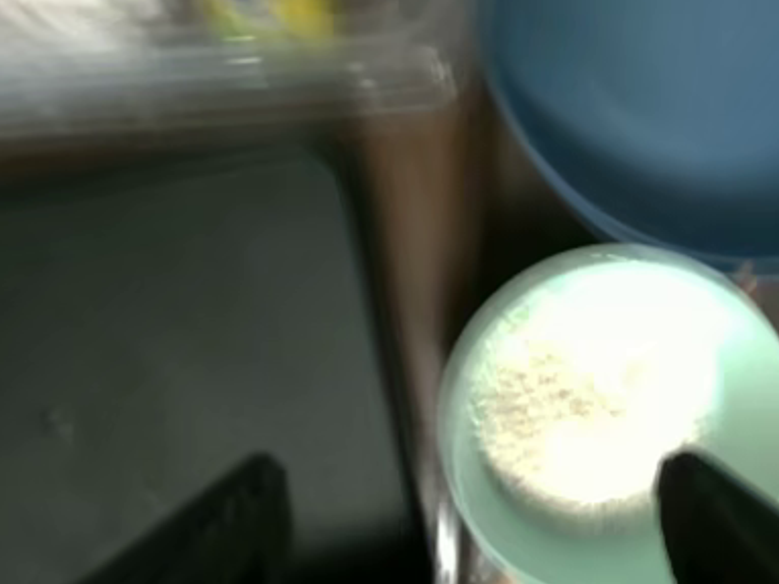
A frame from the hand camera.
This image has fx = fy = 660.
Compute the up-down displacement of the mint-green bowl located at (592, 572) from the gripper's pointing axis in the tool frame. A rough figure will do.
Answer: Roughly 139 millimeters down.
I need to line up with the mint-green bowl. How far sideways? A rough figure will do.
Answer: Something like 46 millimeters to the right.
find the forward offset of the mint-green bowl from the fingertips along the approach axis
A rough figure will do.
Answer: About 94 millimeters.
